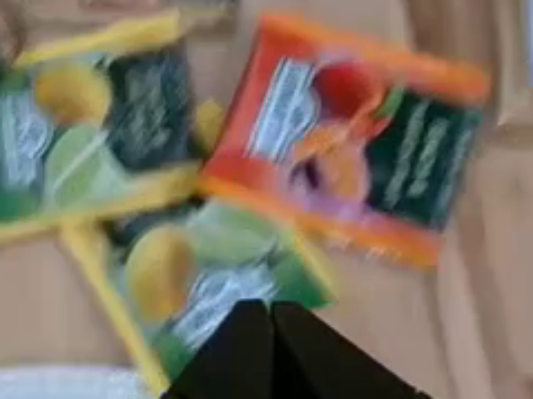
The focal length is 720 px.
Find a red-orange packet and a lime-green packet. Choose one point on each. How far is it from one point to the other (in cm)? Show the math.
Red-orange packet: pixel (342, 154), depth ≈ 22.6 cm
Lime-green packet: pixel (90, 157), depth ≈ 23.6 cm
Offset across the image ≈ 8.0 cm
Depth offset = 23.6 - 22.6 = 1.0 cm
Straight-line distance = sqrt(offset across the image^2 + depth offset^2) = sqrt(8.0^2 + 1.0^2) = 8.1 cm
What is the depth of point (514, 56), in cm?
22.7
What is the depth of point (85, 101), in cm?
24.0
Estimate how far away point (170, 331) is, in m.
0.222
